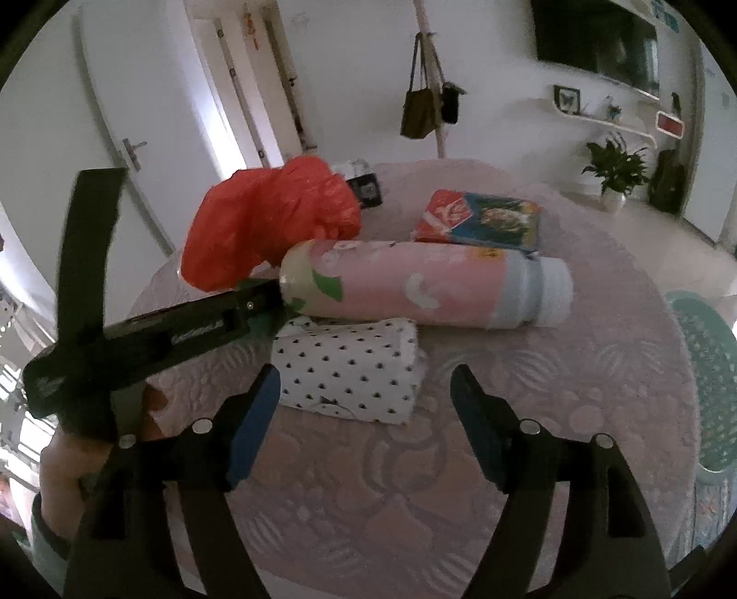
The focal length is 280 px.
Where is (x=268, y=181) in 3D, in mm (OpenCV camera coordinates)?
(-65, -77, 165)

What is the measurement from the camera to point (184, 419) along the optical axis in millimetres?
161

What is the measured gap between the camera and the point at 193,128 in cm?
131.1

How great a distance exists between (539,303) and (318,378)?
0.127 metres

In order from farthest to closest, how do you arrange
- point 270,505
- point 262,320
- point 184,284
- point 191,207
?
point 191,207
point 184,284
point 262,320
point 270,505

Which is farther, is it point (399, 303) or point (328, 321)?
point (328, 321)

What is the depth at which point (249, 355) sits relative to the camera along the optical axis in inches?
7.50

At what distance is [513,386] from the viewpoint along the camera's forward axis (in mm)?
139

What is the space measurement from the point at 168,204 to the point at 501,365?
1665mm

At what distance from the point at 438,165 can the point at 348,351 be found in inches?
11.36

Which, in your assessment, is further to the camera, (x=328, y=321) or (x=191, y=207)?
(x=191, y=207)

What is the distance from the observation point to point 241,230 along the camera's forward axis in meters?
0.171

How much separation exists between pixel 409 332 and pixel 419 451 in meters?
0.063

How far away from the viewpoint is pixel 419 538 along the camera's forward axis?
0.315 feet

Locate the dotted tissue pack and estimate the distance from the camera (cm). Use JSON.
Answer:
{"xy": [346, 373], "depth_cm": 14.5}

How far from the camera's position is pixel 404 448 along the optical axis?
13.1 cm

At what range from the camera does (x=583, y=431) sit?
4.25 inches

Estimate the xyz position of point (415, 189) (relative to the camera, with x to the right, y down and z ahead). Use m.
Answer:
(0.054, -0.127, 0.304)
